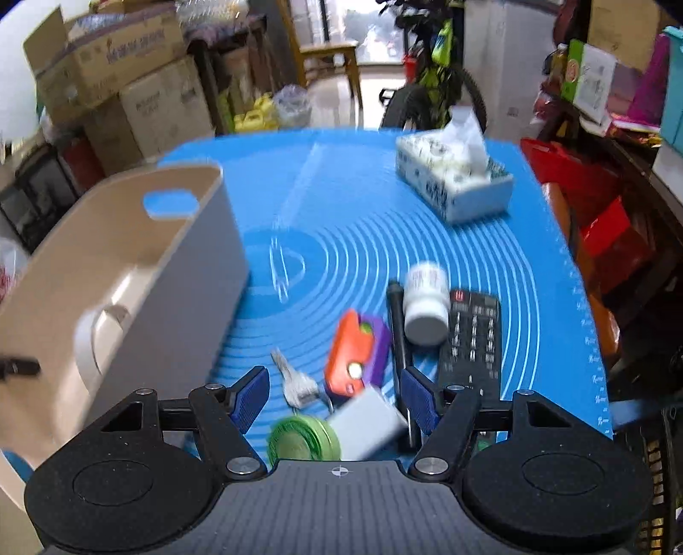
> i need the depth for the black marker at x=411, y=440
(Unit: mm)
approx. 191 millimetres
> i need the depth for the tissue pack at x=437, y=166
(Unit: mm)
approx. 318 millimetres
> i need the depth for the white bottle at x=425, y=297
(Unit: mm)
approx. 227 millimetres
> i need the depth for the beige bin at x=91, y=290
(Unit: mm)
approx. 286 millimetres
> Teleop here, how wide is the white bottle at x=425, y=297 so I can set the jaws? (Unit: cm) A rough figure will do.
approx. 3 centimetres
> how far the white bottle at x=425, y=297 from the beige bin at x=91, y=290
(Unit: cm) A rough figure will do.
approx. 35 centimetres
